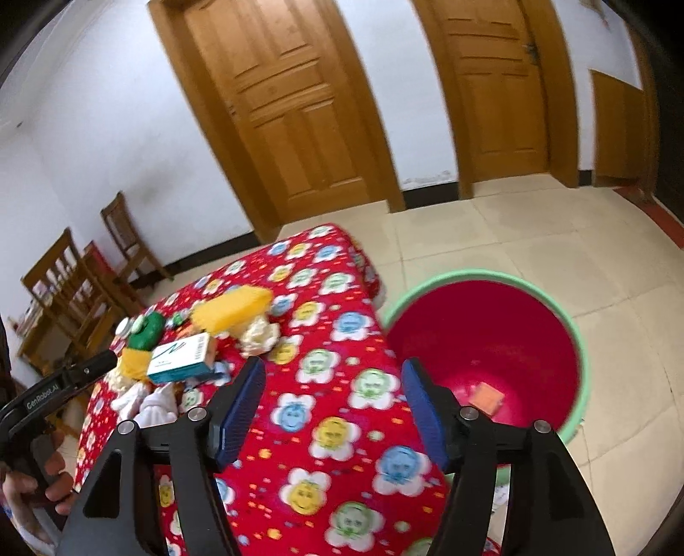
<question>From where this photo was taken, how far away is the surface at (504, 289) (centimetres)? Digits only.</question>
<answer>27.7</answer>
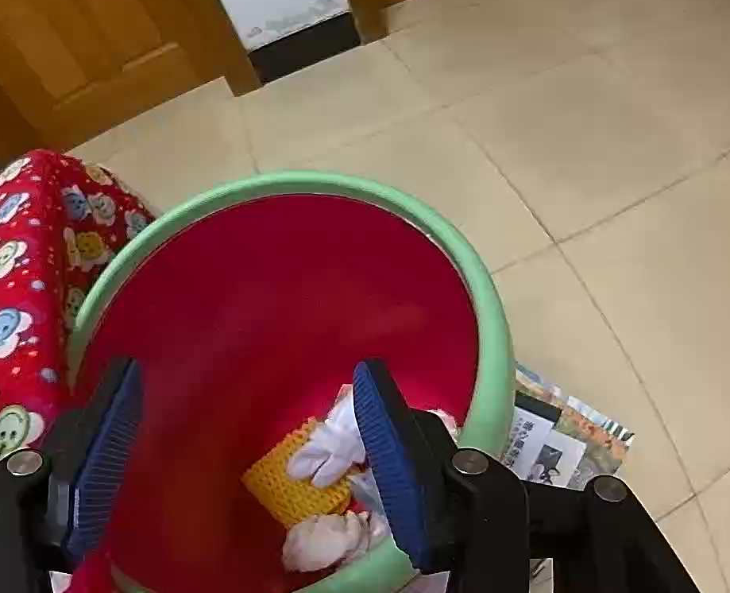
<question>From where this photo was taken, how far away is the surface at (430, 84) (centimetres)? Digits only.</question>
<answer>121.9</answer>
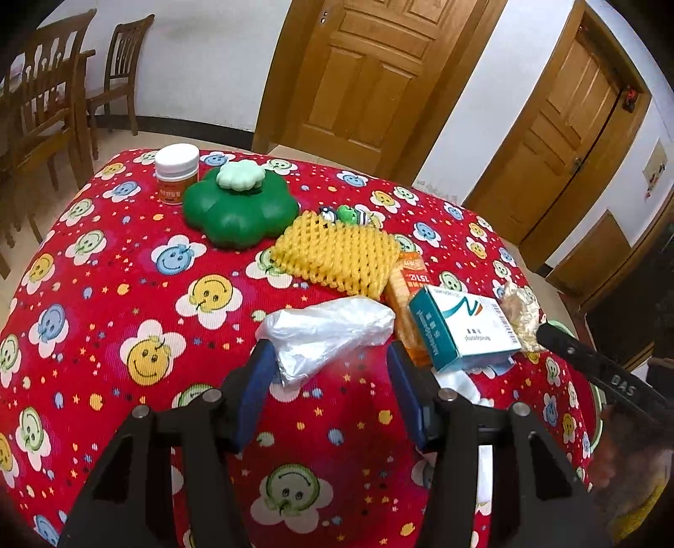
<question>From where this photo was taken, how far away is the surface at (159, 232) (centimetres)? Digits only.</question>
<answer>16.3</answer>
